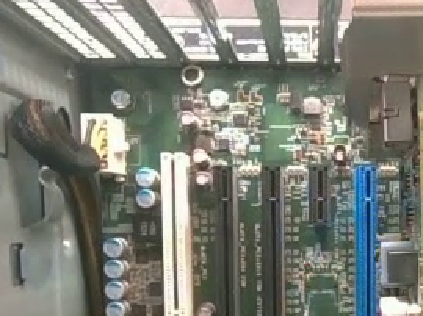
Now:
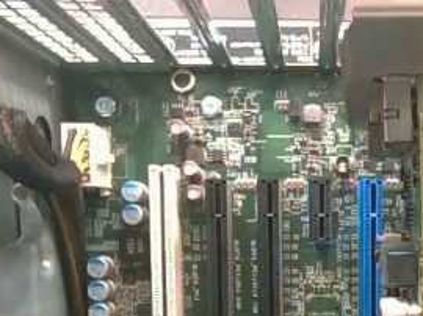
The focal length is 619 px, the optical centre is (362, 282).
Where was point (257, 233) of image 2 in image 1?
[261, 217]
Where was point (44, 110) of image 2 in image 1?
[64, 102]
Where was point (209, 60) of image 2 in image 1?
[216, 56]
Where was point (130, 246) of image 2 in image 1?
[143, 228]
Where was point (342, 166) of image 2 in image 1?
[339, 154]
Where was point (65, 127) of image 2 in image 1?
[84, 117]
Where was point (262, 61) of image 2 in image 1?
[265, 57]
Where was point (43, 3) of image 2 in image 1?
[70, 4]
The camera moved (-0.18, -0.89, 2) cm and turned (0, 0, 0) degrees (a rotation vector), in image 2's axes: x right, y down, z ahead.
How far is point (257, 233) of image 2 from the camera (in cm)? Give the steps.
Same point in image 1: (261, 217)
Lens distortion: small
With the camera's turn undone = (261, 217) rotated by (0, 0, 0) degrees = (261, 217)
Shift in y = 217 − 233 = -16 px
Pixels from centre = 217 − 282 = -65 px
Depth = (focal length × move down − pixels from centre × move ahead) ÷ shift = (619 × (-0.89) − (-65) × 2) ÷ (-16) = (-550.91 − (-130)) ÷ (-16) = -420.91 ÷ (-16) = 26.3 cm
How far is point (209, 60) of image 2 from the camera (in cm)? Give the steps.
Same point in image 1: (216, 56)
Lens distortion: small
With the camera's turn undone = (216, 56) rotated by (0, 0, 0) degrees = (216, 56)
Shift in x = 216 − 209 = 7 px, too small to triangulate
Depth by eye ≈ 23.3 cm
